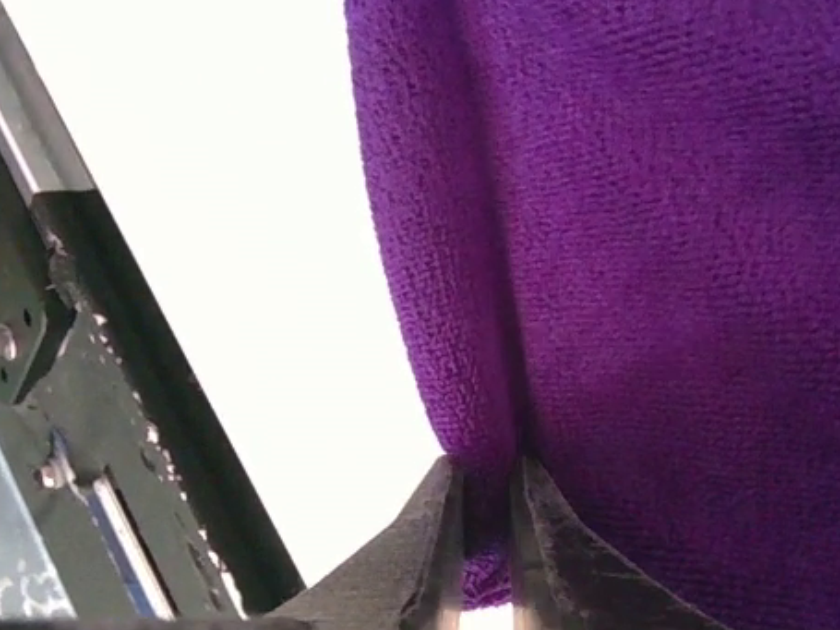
[request] hand lined up w/ the purple cloth @ [824, 191] to within 0.03 m?
[reply] no
[request] How far forward is the purple cloth @ [824, 191], measured from the fingertips along where the gripper points in m? Digits only.
[reply] 0.012
